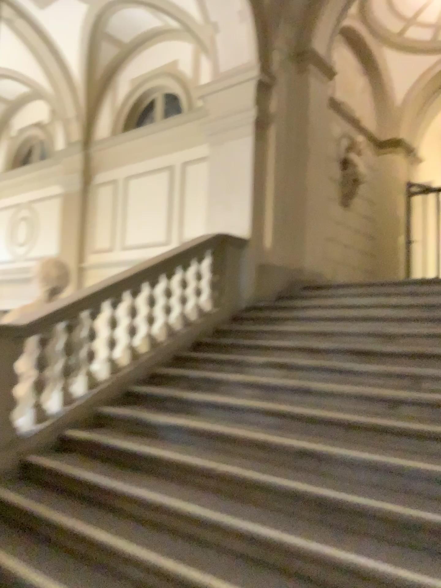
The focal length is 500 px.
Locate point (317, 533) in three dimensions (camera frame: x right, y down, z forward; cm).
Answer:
(45, 114, 236)

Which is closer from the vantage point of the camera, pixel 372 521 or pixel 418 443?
pixel 372 521

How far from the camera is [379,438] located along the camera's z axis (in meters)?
2.96

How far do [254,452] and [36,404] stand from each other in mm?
1823

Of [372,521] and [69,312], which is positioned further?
[69,312]

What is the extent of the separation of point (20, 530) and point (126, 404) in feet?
4.33

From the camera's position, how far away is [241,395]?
3.88 metres

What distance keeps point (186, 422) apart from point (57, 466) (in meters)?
0.91

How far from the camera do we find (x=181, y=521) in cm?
266

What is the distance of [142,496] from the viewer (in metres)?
2.88

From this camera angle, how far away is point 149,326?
4941mm

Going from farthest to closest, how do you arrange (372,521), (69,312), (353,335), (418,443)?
(353,335), (69,312), (418,443), (372,521)

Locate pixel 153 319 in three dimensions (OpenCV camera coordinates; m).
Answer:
(-0.68, 0.27, 4.99)

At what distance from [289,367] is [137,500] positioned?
1831 millimetres

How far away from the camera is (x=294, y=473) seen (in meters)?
2.86

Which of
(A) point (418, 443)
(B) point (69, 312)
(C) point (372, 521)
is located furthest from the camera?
(B) point (69, 312)

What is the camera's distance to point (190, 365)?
4.76 meters

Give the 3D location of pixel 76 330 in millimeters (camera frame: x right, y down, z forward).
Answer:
(-1242, 328, 4238)

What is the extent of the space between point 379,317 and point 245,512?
2.81 m

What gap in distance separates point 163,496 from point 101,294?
2125mm

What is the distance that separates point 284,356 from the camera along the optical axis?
4.41 metres

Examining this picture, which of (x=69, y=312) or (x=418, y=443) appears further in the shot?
(x=69, y=312)

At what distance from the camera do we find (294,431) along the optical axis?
10.8ft
